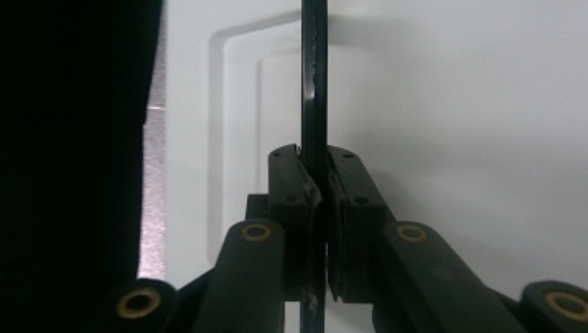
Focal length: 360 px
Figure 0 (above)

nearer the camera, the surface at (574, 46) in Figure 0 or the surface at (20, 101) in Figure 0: The surface at (574, 46) in Figure 0.
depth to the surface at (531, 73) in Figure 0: 0.142 m.
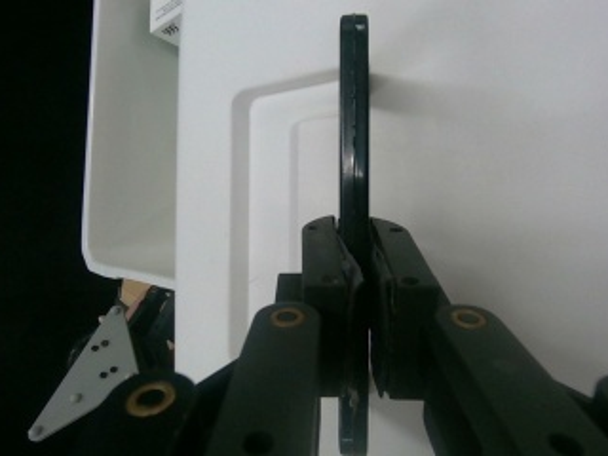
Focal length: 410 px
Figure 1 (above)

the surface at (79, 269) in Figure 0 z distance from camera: 0.865 m.
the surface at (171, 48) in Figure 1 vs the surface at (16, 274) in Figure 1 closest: The surface at (171, 48) in Figure 1.
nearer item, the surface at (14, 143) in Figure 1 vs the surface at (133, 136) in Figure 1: The surface at (133, 136) in Figure 1.
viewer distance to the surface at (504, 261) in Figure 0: 0.151 m.
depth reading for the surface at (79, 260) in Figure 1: 1.049 m.
